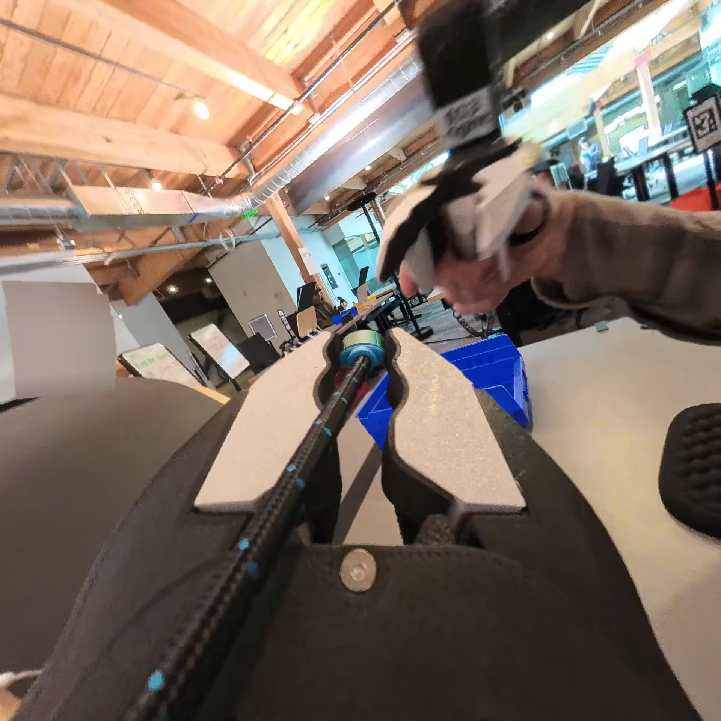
What's the camera depth reading for the spot at pixel (720, 564), in cm?
approx. 24.5 centimeters
I'd like the distance from the camera to the spot at pixel (61, 43). Use cm.
approx. 206.3 centimeters
Depth reading at the spot at pixel (298, 496), in cm?
approx. 6.6 centimeters
What is the depth value of the spot at pixel (447, 492), in cm?
approx. 6.4 centimeters
Give the depth of the spot at pixel (208, 26) relative to the camera. Use cm.
approx. 246.2 centimeters
Is the spot at pixel (452, 241) less than 35 centimeters out from the lens? Reply YES or NO.
YES
